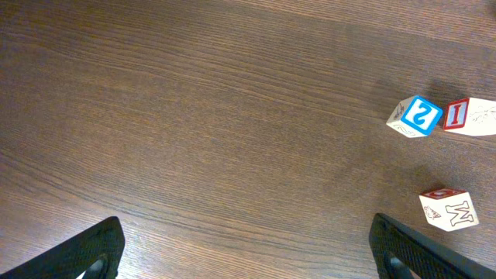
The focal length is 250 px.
### How far left or right should I steer the arm to line up with the blue-topped cube @ (415, 116)?
6.3 inches to the right

### Quick check: fingertips to the blue-topped cube @ (415, 116), along the approach axis, how far?
6.0 inches

